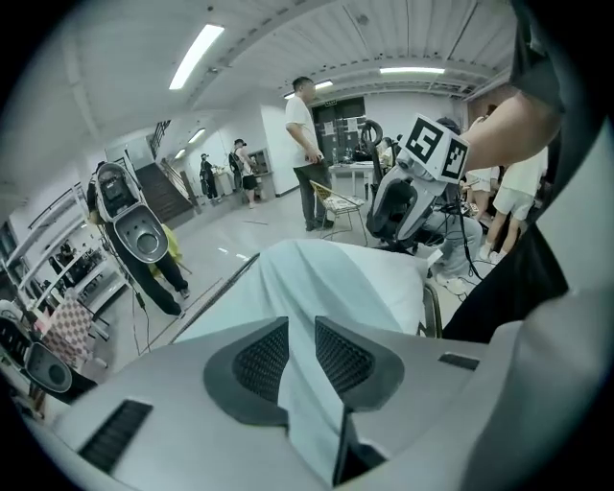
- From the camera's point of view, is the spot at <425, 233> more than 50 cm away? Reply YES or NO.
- YES.
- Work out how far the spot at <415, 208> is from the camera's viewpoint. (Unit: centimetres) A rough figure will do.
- Depth: 19 cm.
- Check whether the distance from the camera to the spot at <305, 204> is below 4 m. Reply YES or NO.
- YES.
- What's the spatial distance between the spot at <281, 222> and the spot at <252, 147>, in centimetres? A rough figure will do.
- That's roughly 246 cm.
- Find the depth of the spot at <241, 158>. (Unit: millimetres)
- I'd say 2764 mm.
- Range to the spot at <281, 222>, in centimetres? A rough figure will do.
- Close to 241 cm.
